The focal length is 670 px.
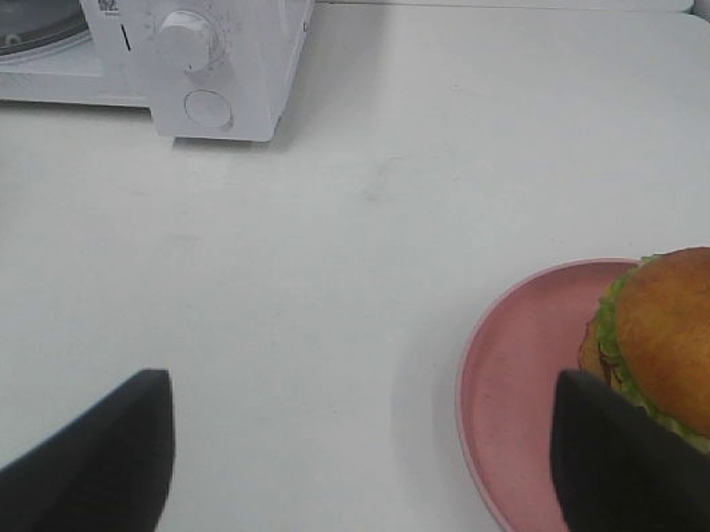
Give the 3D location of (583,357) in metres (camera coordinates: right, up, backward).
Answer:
(0.129, -0.052, -0.379)

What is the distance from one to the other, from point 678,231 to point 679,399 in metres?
0.210

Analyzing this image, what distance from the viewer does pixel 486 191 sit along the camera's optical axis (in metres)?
0.505

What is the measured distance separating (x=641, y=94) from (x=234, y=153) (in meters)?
0.356

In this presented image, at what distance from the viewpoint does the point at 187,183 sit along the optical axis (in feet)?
1.706

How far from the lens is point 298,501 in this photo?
0.356m

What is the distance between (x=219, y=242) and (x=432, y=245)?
5.97 inches

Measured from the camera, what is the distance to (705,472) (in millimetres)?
86

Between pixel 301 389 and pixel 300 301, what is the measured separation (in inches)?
2.58

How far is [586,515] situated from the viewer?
0.108 meters

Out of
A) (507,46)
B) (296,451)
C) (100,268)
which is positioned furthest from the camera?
(507,46)

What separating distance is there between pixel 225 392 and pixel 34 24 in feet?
1.250

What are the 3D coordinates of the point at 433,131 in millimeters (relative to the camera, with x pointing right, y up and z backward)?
(66, 113, -554)

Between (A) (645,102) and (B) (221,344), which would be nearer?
(B) (221,344)

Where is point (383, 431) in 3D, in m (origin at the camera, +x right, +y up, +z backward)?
(0.016, -0.093, -0.381)

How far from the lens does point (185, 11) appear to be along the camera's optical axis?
44.3 centimetres

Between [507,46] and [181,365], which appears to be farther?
[507,46]

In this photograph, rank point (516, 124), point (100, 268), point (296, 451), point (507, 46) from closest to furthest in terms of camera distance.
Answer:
1. point (296, 451)
2. point (100, 268)
3. point (516, 124)
4. point (507, 46)

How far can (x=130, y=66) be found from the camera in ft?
1.593

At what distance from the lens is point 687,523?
0.260ft

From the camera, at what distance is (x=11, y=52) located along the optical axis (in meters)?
0.540

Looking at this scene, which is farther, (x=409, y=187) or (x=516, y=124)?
(x=516, y=124)
